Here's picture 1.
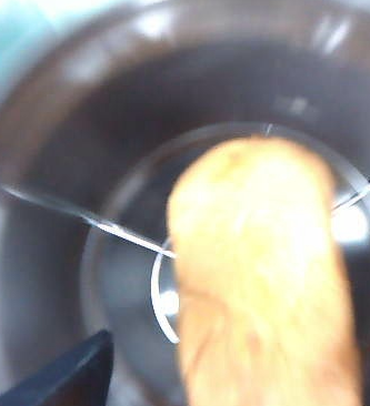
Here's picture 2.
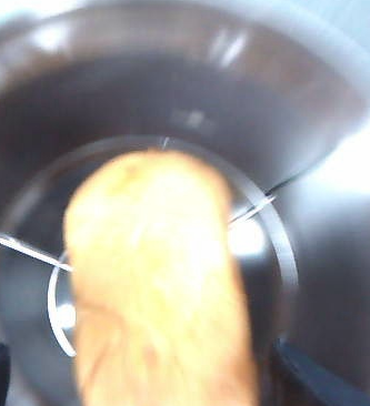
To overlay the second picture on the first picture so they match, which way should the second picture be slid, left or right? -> Right
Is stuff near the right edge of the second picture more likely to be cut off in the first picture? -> Yes
